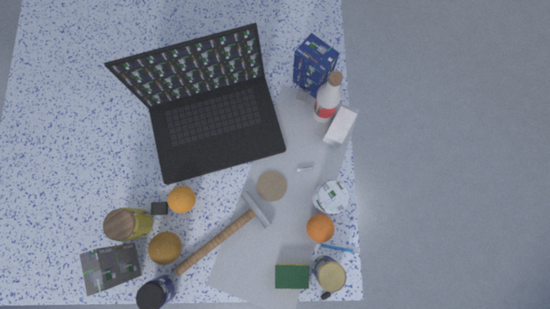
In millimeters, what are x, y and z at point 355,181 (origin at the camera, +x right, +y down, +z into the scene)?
(397, 131, 1482)

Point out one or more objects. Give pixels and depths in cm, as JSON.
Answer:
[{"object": "box", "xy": [109, 267], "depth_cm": 67.6}, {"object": "bottle", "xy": [328, 98], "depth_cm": 72.1}, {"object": "block", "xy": [159, 208], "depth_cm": 82.0}, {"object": "laptop", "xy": [205, 102], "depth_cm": 88.5}]

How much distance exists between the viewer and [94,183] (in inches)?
33.81

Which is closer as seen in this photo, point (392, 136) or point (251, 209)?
point (251, 209)

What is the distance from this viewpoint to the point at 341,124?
814mm

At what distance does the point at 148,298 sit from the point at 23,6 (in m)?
1.020

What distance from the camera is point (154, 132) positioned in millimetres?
871

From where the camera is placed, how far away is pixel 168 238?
75.7 cm

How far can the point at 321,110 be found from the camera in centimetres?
78.5

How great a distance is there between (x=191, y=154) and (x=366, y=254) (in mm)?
987

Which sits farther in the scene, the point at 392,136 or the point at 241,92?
the point at 392,136

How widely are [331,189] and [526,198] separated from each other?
4.242 ft

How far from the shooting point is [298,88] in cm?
90.1

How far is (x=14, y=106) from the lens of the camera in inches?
36.03

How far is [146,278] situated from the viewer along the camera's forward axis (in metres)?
0.801

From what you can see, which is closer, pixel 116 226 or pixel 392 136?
pixel 116 226

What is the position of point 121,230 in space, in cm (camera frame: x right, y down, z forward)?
(-36.6, 18.2, 71.8)

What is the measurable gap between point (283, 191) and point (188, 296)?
37.0cm
